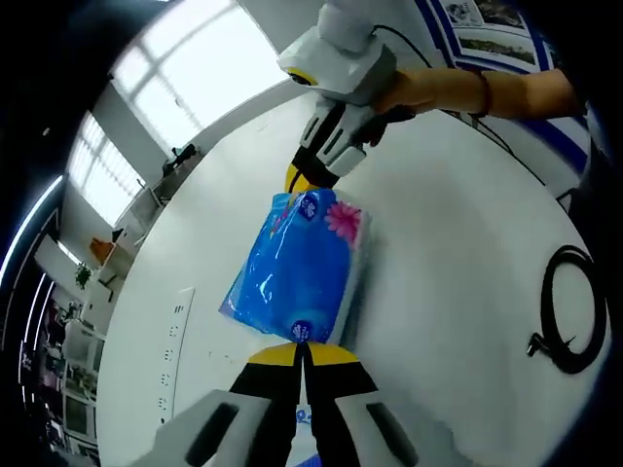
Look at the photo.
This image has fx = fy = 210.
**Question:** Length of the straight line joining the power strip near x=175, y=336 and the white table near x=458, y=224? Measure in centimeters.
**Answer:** The distance is about 40.0 cm.

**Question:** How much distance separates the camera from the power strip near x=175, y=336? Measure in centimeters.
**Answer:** Close to 24.9 cm.

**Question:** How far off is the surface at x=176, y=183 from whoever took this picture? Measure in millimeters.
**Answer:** It's 1915 mm away.

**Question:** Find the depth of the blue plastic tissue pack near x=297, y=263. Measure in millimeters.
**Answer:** I'd say 129 mm.

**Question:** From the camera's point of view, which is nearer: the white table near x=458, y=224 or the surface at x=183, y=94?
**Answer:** the white table near x=458, y=224

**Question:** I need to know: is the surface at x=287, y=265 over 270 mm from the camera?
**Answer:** No.

